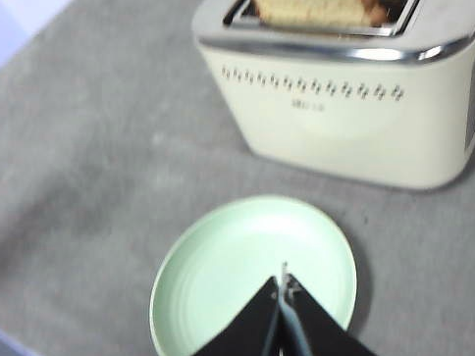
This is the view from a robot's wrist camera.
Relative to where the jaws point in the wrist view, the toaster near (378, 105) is 0.7 inches up.
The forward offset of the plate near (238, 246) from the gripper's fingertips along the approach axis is 11.4 inches.
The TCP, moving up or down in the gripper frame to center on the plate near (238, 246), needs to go 5.3 inches down.
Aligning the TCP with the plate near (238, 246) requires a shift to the left.
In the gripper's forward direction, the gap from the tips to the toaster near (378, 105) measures 9.4 inches.
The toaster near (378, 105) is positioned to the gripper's right.
